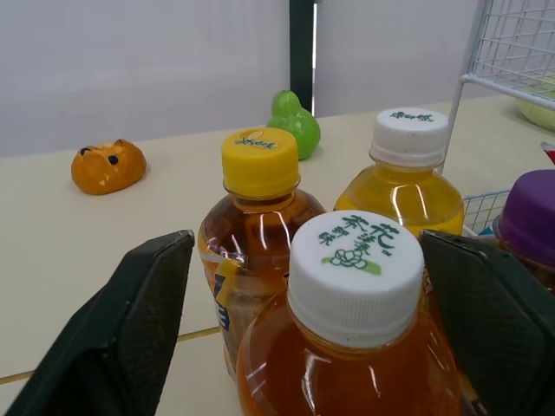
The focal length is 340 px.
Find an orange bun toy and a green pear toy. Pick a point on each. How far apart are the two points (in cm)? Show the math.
Orange bun toy: pixel (107, 168), depth ≈ 39.2 cm
Green pear toy: pixel (290, 117), depth ≈ 43.6 cm
Gap in the image plane ≈ 22.4 cm
Depth gap = 43.6 − 39.2 = 4.4 cm
Straight-line distance = √(gap in the image plane² + depth gap²) = √(22.4² + 4.4²) = 22.8 cm
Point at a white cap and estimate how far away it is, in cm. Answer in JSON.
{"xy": [357, 264], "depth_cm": 7.0}
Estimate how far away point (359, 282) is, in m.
0.07
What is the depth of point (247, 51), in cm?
62.4
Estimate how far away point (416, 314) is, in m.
0.07
